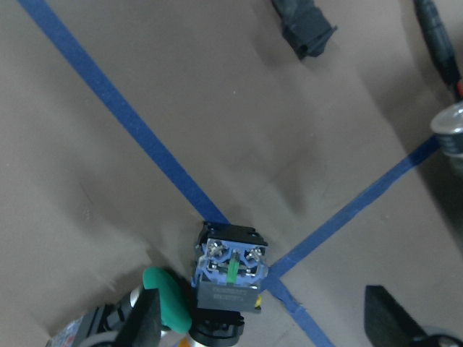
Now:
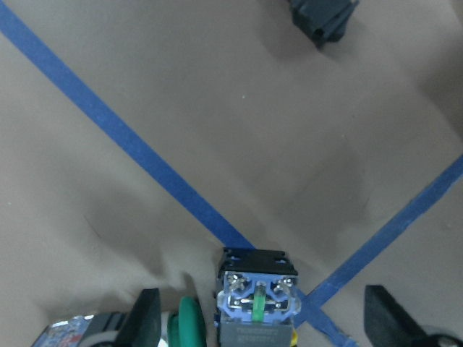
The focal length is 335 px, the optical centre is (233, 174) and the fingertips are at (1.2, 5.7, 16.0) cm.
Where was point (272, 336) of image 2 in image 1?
[242, 296]
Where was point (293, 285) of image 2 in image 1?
[262, 254]
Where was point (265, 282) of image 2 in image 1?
[240, 250]
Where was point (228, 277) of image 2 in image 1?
[209, 244]
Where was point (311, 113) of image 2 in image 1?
[289, 113]
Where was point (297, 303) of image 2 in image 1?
[265, 270]
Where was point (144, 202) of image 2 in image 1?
[137, 175]
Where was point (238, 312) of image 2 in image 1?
[215, 274]
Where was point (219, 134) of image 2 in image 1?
[210, 121]
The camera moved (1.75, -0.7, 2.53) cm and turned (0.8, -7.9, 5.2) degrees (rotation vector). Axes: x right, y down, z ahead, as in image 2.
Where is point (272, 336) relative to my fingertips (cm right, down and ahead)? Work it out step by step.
Match in image 1: (242, 296)
Lens distortion: small
Corrected for the turn = (242, 296) rotated by (-0.8, 7.9, -5.2) degrees = (300, 300)
Parallax in y = 300 - 336 = -36 px
Pixels from centre = 300 - 174 = 126 px
Depth = (focal length * move down - pixels from centre * move ahead) / parallax = (335 * (-0.7) - 126 * 2.53) / (-36) = (-234.5 - 318.78) / (-36) = -553.28 / (-36) = 15.4 cm
Right of the camera = (x - centre x) * depth / focal length = (272 - 233) * 15.4 / 335 = 1.8 cm
Down from the camera = (y - centre y) * depth / focal length = (336 - 174) * 15.4 / 335 = 7.4 cm
From the fingertips = (right, down, depth) - fingertips = (1.8, 7.4, 15.4) - (1.2, 5.7, 16.0) = (0.6, 1.7, -0.6) cm
Between the fingers? maybe
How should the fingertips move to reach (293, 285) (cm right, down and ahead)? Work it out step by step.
Match in image 1: (262, 254)
Lens distortion: small
Corrected for the turn = (262, 254) rotated by (-0.8, 7.9, -5.2) degrees = (317, 256)
Parallax in y = 256 - 285 = -29 px
Pixels from centre = 256 - 174 = 82 px
Depth = (focal length * move down - pixels from centre * move ahead) / parallax = (335 * (-0.7) - 82 * 2.53) / (-29) = (-234.5 - 207.46) / (-29) = -441.96 / (-29) = 15.2 cm
Right of the camera = (x - centre x) * depth / focal length = (293 - 233) * 15.2 / 335 = 2.7 cm
Down from the camera = (y - centre y) * depth / focal length = (285 - 174) * 15.2 / 335 = 5.0 cm
From the fingertips = (right, down, depth) - fingertips = (2.7, 5.0, 15.2) - (1.2, 5.7, 16.0) = (1.5, -0.7, -0.8) cm
Between the fingers? yes
